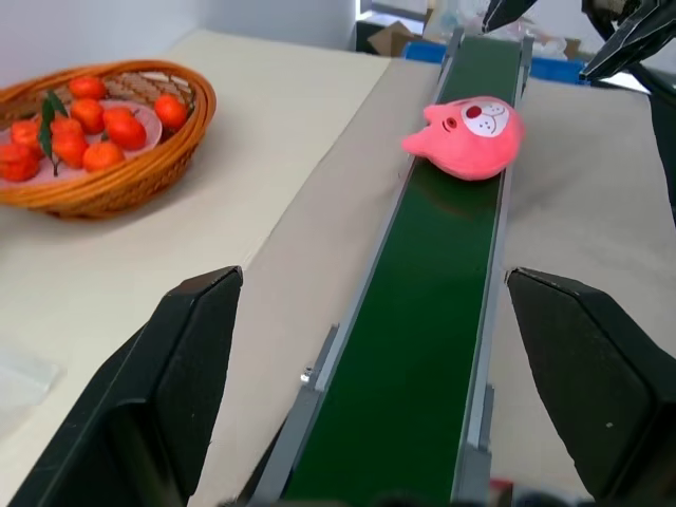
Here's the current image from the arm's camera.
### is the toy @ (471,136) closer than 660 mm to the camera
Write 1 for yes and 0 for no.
1

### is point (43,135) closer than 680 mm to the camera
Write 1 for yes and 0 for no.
1

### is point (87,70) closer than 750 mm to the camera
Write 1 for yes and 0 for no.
1

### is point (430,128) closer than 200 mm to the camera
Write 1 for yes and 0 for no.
0

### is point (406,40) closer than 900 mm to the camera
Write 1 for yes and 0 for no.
0

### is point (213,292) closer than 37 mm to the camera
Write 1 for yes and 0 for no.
0

